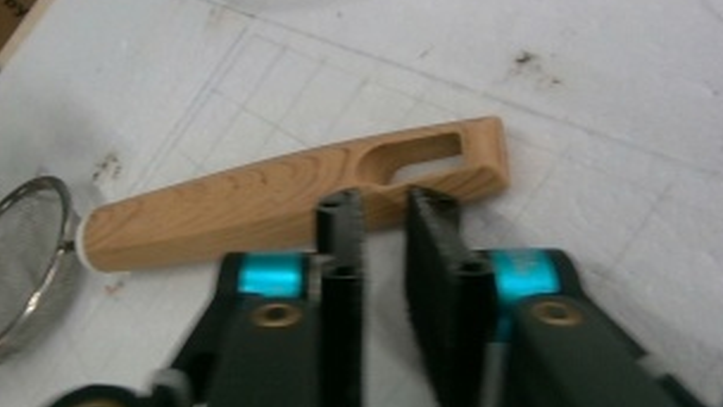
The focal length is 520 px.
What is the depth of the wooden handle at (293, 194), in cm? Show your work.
Physical size ~ 2.1 cm
Edges: (284, 155), (304, 241)
Apparent size = sqrt((304 - 284)**2 + (241 - 155)**2) = 88 px
Depth = focal length * physical size / apparent size = 520 * 2.1 / 88 = 12.4 cm
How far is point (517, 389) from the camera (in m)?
0.063
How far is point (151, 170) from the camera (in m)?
0.181
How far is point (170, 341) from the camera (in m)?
0.142
